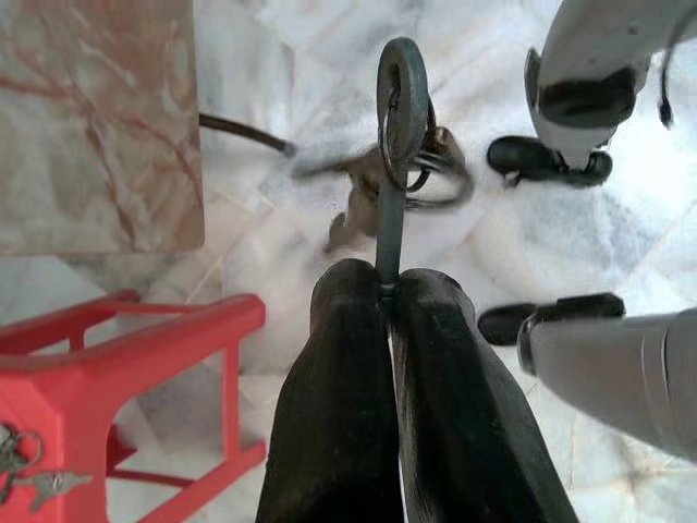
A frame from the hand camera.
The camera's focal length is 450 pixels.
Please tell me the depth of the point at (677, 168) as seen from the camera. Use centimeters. 68.7 centimeters
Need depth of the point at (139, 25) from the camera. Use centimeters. 52.5 centimeters
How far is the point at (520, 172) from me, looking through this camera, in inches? 28.5 inches
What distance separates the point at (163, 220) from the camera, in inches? 21.7 inches
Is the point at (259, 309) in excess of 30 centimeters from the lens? Yes
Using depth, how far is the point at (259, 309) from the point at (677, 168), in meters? 0.743 meters
